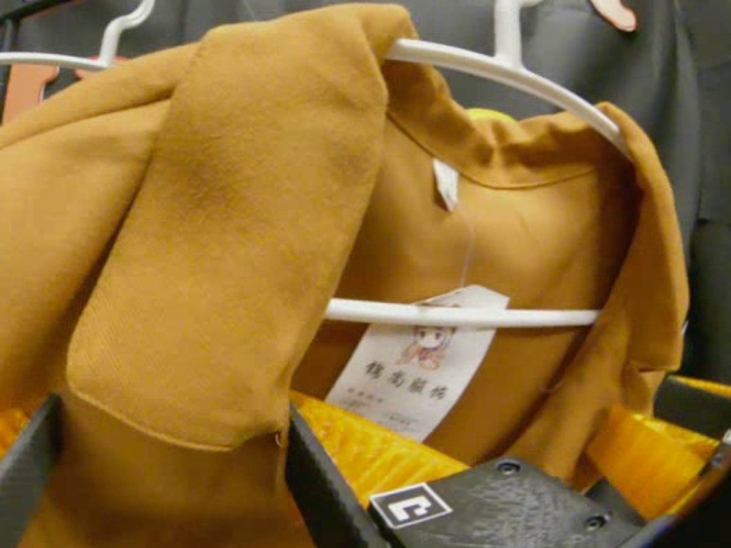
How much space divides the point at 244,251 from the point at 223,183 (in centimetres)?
1.8

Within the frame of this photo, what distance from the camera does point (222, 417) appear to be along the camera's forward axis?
9.7 centimetres

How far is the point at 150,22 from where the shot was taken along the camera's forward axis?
58.4 cm

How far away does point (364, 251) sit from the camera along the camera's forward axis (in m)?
0.148

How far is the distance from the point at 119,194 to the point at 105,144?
1.5 centimetres

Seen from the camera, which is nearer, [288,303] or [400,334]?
[288,303]

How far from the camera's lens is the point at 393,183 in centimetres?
14.4

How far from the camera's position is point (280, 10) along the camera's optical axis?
0.616 meters

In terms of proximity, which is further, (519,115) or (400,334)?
(519,115)

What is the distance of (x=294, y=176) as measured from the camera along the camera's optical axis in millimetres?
102

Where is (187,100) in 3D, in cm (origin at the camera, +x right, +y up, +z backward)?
(-4.0, 4.7, -9.2)

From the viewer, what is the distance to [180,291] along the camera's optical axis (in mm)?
95

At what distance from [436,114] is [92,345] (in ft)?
0.447

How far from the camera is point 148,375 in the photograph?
9.0 cm

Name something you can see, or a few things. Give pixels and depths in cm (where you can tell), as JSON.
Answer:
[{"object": "plain mustard-brown shirt", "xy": [236, 227], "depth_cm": 9.9}, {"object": "white hanger", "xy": [471, 310]}]

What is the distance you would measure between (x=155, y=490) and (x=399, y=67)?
16.9cm

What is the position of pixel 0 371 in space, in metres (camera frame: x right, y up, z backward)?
(-0.090, -0.034, -0.086)
